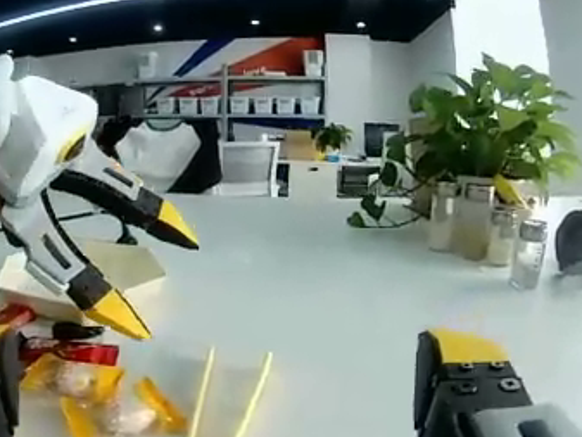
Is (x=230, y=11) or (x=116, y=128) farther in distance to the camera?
(x=230, y=11)

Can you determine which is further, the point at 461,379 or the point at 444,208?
the point at 444,208

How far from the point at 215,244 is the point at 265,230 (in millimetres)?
138

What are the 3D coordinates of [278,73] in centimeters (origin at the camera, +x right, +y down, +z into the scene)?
(-12.4, -203.3, 484.6)

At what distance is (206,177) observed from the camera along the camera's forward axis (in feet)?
3.953

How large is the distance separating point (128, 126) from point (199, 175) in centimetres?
34.4

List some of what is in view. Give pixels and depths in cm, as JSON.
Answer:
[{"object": "wrapped snacks", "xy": [92, 401], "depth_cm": 19.9}]

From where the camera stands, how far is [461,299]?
42.2 cm

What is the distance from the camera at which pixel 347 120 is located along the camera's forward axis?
492.1 cm

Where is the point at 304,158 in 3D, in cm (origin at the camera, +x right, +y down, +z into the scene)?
(11.8, -49.2, 296.5)

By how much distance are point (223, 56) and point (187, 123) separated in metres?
4.285

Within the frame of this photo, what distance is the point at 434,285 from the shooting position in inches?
18.36

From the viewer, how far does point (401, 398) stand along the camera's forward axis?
250mm

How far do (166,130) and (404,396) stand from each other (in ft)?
3.976

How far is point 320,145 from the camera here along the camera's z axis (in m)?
3.074

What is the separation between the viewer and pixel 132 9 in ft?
13.225

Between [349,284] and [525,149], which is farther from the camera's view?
[525,149]

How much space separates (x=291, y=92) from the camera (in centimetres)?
491.6
